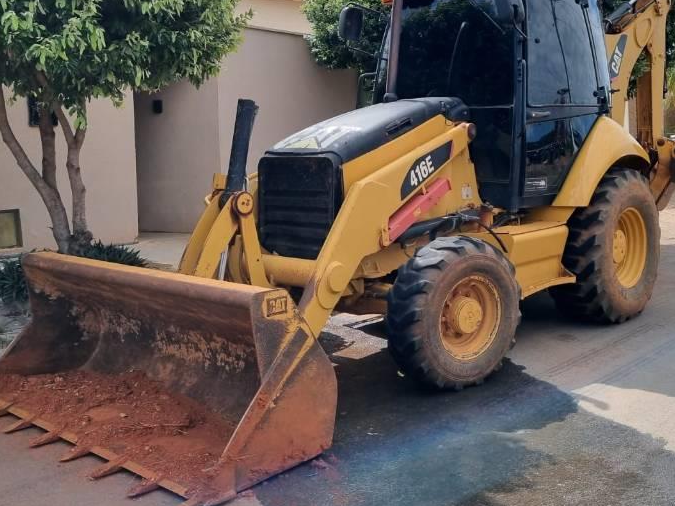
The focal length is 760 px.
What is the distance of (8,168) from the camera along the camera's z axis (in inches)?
381

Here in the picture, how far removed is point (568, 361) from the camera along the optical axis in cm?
563

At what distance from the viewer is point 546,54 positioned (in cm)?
584

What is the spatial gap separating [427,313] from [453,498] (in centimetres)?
119

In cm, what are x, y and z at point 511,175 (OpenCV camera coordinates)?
(132, -59, 569)

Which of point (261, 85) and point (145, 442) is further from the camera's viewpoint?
point (261, 85)

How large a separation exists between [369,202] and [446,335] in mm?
1019

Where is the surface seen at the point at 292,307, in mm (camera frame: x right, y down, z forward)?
(-224, 273, 3924)

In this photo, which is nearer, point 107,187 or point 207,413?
point 207,413

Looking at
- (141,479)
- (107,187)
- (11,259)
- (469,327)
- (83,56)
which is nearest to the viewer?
(141,479)

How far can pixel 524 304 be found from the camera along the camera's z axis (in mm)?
7422

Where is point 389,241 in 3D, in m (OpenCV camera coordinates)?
(0.33, -0.07, 4.81)

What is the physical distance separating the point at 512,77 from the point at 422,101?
0.75 metres

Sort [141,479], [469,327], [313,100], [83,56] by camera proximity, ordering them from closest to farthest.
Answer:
[141,479] < [469,327] < [83,56] < [313,100]

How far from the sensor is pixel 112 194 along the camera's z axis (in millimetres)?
10791

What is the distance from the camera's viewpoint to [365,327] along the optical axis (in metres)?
6.87

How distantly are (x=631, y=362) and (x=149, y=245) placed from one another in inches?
287

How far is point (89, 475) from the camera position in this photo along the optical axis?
4142mm

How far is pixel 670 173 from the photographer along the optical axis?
7.68 m

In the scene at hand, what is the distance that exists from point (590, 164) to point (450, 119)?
1.40 meters

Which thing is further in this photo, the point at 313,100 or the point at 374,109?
the point at 313,100

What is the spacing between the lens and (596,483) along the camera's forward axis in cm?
370

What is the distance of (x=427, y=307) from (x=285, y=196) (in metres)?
1.30
